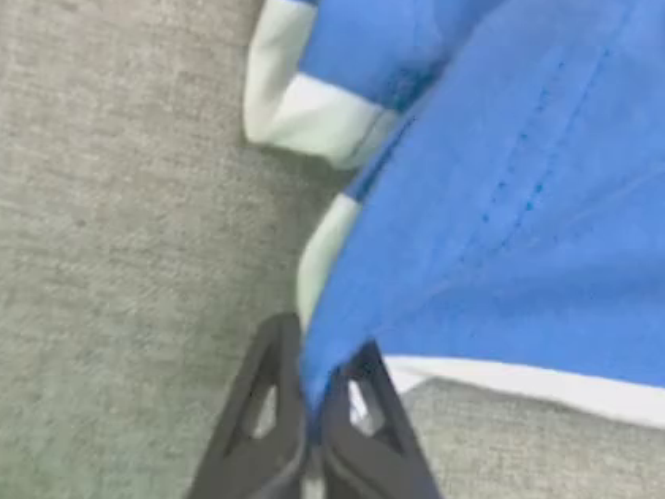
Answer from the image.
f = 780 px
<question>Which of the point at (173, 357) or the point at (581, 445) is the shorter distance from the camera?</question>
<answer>The point at (173, 357) is in front.</answer>
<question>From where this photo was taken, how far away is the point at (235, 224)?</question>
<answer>12cm or so.</answer>
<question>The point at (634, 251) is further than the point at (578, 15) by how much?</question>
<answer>Roughly 2cm.</answer>
